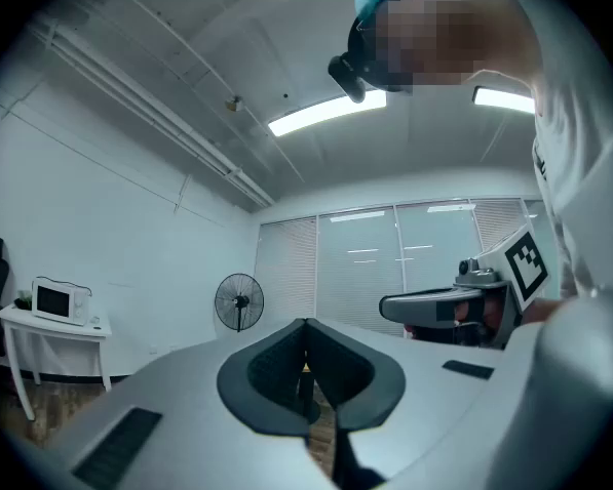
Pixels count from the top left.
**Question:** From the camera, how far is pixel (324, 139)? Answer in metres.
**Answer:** approximately 2.47 m

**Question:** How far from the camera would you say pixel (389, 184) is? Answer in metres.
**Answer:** approximately 2.16 m

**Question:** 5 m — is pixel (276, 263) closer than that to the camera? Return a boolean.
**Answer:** true

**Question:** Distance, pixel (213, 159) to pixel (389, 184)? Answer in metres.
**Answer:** approximately 2.59 m

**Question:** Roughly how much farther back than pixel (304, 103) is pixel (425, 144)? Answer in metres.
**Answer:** approximately 0.35 m

